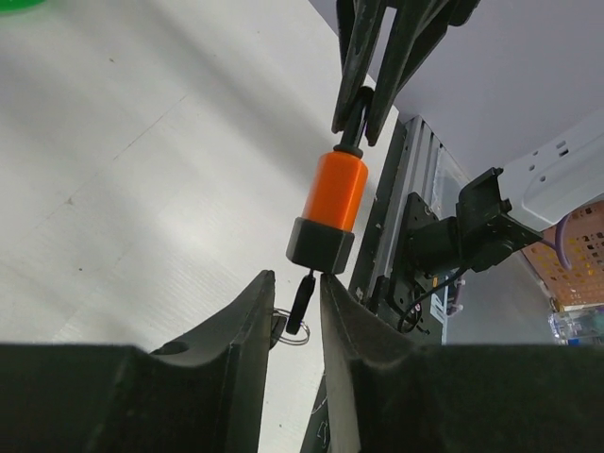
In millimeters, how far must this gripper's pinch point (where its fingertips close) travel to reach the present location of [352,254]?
263

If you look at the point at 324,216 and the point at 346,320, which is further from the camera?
the point at 324,216

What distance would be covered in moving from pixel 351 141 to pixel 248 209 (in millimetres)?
210

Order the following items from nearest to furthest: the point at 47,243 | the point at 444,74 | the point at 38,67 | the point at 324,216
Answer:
1. the point at 324,216
2. the point at 47,243
3. the point at 38,67
4. the point at 444,74

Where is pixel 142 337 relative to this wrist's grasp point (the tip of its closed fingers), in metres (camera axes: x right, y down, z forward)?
(-0.100, 0.050, 0.087)

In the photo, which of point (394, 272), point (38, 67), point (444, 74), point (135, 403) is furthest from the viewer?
point (444, 74)

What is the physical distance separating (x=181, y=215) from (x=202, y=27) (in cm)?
21.7

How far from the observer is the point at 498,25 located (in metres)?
0.543

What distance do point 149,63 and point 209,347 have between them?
314 millimetres

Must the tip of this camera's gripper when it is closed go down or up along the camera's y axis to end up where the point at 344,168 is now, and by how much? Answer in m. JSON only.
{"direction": "up", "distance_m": 0.040}

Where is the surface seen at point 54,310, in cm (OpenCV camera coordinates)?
(-14.4, 4.6, 20.9)

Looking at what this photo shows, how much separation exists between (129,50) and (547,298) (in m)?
0.900

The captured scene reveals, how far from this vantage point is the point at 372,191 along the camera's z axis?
0.481 meters

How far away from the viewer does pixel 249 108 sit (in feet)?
1.241

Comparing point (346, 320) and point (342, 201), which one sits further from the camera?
point (342, 201)

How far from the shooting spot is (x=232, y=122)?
356mm

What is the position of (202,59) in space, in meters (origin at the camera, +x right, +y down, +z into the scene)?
(-0.100, -0.168, 0.358)

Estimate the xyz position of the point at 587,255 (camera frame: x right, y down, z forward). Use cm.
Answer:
(56.5, 4.8, 72.2)

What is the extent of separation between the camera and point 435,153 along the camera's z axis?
66.7 centimetres

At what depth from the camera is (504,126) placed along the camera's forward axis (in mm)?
647

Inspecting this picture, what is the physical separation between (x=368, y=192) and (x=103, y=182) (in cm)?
31.5

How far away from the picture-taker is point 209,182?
1.026 ft

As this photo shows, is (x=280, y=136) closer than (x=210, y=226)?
No

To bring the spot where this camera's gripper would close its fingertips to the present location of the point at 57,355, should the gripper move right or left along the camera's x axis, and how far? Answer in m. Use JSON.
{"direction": "left", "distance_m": 0.019}

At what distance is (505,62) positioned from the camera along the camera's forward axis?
57.6cm

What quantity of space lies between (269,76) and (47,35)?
217 millimetres

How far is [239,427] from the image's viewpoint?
0.067 m
